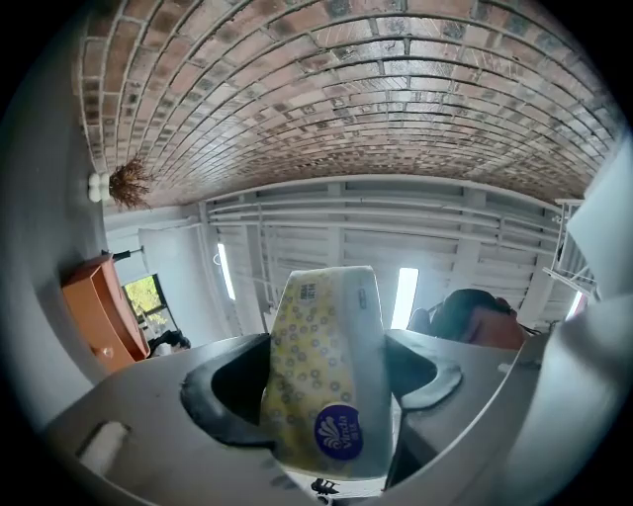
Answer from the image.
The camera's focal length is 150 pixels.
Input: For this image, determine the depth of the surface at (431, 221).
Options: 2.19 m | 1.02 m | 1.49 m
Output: 1.49 m
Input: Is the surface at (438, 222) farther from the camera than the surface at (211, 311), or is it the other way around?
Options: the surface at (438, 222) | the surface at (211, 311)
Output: the surface at (211, 311)
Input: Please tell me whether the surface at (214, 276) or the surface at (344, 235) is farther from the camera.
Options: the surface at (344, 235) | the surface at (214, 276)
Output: the surface at (214, 276)
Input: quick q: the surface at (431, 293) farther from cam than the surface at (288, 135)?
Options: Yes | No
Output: Yes
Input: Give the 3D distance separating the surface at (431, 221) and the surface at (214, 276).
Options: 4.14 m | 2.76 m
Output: 4.14 m
